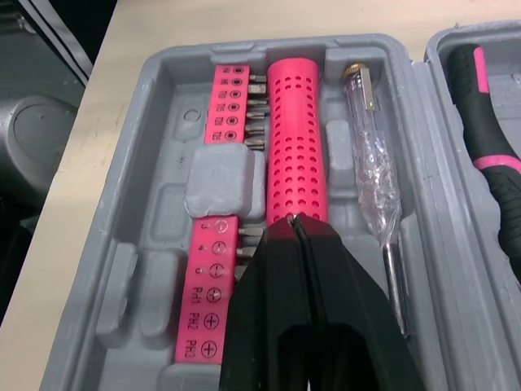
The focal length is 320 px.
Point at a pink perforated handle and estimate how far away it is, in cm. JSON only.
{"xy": [297, 189], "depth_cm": 11.7}
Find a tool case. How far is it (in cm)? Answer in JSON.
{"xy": [116, 338], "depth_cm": 10.7}
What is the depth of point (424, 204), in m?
0.111
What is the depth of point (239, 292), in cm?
7.1
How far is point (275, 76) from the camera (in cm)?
14.8
